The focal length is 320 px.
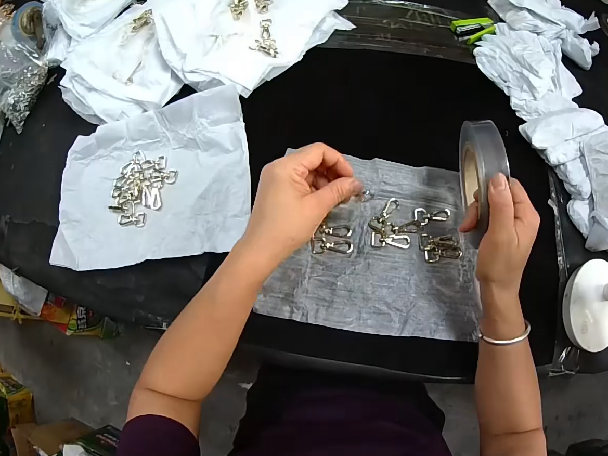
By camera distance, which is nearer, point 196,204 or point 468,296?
point 468,296

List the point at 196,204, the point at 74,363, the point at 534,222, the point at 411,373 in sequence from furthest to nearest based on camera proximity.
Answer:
the point at 74,363, the point at 196,204, the point at 411,373, the point at 534,222

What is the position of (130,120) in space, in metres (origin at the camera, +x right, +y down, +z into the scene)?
(-0.280, -0.167, 0.434)

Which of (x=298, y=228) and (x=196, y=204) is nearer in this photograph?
(x=298, y=228)

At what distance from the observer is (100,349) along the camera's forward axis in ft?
3.498

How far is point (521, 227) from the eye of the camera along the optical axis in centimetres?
23.9

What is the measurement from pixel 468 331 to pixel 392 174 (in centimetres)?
21.9

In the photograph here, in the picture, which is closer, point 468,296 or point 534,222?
point 534,222

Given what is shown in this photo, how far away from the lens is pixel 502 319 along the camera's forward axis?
0.258 metres

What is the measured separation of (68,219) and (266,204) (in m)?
0.366

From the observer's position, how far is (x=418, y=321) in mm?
346

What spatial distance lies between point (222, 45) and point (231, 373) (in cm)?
101.7

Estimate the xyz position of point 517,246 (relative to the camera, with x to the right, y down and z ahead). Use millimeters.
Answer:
(188, 19, 237)

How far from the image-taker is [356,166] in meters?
0.399

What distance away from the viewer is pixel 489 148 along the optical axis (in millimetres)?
260

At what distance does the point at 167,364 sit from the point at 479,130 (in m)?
0.380

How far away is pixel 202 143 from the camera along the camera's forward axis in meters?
0.423

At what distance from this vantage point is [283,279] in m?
0.370

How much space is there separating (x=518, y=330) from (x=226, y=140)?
1.395ft

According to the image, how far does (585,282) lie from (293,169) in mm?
425

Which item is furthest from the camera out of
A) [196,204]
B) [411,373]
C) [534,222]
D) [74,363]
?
[74,363]

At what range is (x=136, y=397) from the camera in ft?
0.863

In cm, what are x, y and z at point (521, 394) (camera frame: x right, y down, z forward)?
(23.1, 18.5, 25.0)
